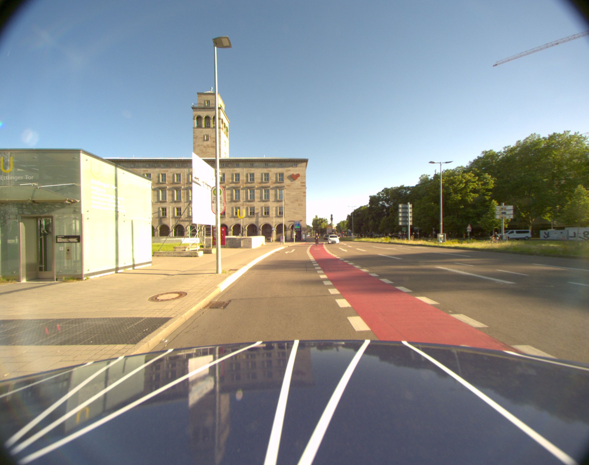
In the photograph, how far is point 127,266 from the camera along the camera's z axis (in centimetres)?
872

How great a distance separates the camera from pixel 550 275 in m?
6.62

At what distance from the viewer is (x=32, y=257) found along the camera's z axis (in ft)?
23.3

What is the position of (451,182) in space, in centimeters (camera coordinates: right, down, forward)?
(3848, -1220, 5094)

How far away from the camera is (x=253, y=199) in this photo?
170 feet

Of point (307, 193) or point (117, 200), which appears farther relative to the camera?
point (307, 193)

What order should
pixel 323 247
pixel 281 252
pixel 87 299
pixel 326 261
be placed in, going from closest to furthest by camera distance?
pixel 87 299
pixel 326 261
pixel 281 252
pixel 323 247

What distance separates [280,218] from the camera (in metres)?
51.6

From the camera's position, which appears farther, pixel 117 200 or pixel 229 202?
pixel 229 202

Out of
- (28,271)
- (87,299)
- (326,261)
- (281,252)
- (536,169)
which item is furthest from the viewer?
(536,169)

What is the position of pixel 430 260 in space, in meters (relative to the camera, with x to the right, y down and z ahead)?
(7.10, 1.46, 10.80)

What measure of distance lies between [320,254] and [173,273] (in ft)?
31.1

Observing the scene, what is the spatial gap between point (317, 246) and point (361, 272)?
16.2 metres

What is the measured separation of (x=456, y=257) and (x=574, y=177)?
6620 cm

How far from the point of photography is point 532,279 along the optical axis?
6.35 m

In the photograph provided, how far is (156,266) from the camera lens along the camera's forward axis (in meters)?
10.5

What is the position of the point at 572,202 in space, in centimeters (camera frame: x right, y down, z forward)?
(3041, -327, 2257)

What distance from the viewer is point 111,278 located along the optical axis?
25.7ft

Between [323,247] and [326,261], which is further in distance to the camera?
[323,247]

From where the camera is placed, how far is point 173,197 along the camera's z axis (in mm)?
51348

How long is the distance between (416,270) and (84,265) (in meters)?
12.0

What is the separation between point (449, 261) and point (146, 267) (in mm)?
14670

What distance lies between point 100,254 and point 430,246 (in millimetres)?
22523
